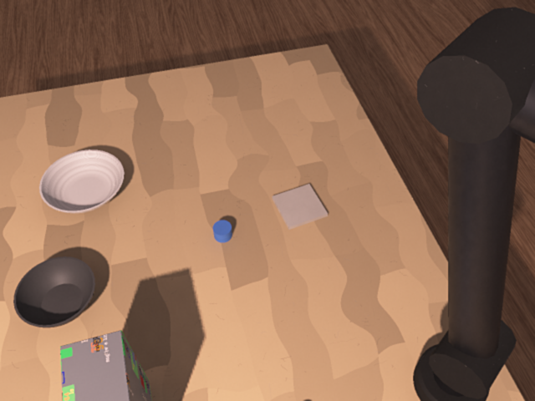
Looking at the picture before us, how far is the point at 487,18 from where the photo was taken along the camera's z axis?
36.4 cm

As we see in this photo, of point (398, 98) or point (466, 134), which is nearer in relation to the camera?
point (466, 134)

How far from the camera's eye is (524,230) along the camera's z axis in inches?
64.73

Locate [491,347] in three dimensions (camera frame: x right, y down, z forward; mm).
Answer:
(238, 156, 549)

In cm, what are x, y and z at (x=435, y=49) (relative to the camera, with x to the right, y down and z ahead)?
(72.8, -65.5, 224.4)

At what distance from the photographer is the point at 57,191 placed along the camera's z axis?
2.900 ft

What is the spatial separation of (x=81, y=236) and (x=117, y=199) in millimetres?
88

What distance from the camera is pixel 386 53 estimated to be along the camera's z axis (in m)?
2.232

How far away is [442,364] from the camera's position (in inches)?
22.97

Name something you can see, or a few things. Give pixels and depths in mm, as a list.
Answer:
- cylinder (222, 231): 814 mm

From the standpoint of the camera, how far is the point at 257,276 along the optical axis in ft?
2.585

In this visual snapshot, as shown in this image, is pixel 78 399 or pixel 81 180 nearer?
pixel 78 399

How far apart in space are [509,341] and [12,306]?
2.202 ft

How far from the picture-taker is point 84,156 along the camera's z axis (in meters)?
0.916

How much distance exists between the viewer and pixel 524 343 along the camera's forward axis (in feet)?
4.630

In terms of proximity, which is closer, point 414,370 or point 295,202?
point 414,370

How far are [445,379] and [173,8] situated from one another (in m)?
2.276

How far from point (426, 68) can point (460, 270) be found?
21.2 centimetres
